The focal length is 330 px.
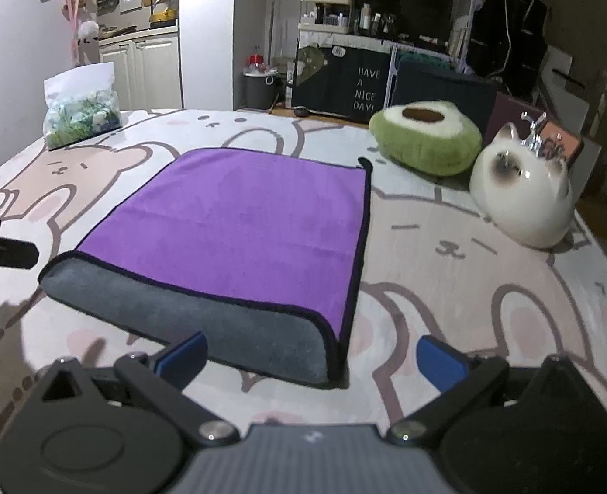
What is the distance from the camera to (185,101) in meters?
2.153

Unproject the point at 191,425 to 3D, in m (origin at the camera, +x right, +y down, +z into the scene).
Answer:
(-0.023, 0.036, 0.056)

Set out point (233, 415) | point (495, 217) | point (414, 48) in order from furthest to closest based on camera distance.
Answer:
point (414, 48)
point (495, 217)
point (233, 415)

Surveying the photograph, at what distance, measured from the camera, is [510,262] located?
0.324 metres

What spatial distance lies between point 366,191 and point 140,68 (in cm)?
252.0

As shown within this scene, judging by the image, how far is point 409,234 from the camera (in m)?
0.350

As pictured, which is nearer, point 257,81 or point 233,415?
point 233,415

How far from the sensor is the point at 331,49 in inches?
70.53

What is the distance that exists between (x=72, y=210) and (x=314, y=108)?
197.6 cm

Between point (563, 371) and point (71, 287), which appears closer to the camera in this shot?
point (563, 371)

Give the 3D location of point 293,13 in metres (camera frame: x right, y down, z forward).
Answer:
(-0.090, -1.750, 1.978)

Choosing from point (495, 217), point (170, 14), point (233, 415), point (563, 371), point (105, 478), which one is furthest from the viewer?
point (170, 14)

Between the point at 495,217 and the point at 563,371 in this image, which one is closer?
the point at 563,371

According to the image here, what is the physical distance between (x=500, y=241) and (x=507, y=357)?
0.175 meters

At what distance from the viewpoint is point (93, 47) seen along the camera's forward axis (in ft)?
2.893

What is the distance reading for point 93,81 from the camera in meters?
0.525

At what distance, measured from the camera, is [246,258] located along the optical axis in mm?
300

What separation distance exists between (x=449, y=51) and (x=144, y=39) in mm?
2181

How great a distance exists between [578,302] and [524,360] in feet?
0.473

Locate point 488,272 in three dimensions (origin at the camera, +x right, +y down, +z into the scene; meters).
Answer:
(0.200, 0.025, 0.309)

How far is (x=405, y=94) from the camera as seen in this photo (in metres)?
1.023

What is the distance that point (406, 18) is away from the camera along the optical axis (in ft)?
5.746

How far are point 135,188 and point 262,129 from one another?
259mm
